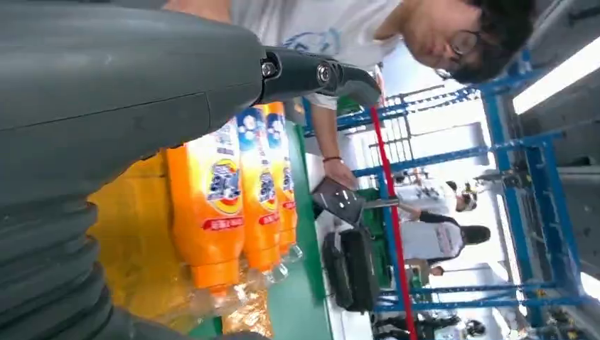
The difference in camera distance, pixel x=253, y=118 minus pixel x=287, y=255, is -7.2 centimeters.
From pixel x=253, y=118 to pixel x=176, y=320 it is 26.6 centimeters.
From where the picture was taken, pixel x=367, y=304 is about 88.0 centimeters away.
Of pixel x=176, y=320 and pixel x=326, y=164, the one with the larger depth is pixel x=326, y=164.
